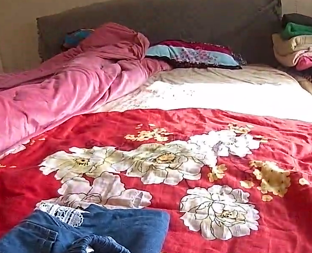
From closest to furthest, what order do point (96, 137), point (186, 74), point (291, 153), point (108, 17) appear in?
point (291, 153) < point (96, 137) < point (186, 74) < point (108, 17)

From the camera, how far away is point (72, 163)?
0.450 meters

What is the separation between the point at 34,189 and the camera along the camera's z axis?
380 millimetres

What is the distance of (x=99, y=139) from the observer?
578 millimetres

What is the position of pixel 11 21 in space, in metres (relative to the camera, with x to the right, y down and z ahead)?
(-1.540, -1.284, 2.445)

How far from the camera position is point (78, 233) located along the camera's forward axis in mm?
246

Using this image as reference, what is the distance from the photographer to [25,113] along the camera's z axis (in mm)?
647

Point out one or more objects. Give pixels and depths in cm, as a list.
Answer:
- patterned pillow [195, 55]: 165.9 cm
- dark headboard [161, 18]: 200.3 cm

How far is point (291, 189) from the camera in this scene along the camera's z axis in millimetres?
342

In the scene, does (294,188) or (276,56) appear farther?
(276,56)

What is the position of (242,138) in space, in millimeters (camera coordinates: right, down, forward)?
(185, 19, 535)

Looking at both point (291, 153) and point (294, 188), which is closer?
point (294, 188)

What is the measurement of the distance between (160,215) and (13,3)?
9.861 ft

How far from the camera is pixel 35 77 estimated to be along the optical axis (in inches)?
49.96

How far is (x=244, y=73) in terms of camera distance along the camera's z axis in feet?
4.652

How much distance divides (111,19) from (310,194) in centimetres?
214.8

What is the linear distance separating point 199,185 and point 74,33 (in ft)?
6.797

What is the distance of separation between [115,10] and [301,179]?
2.131 metres
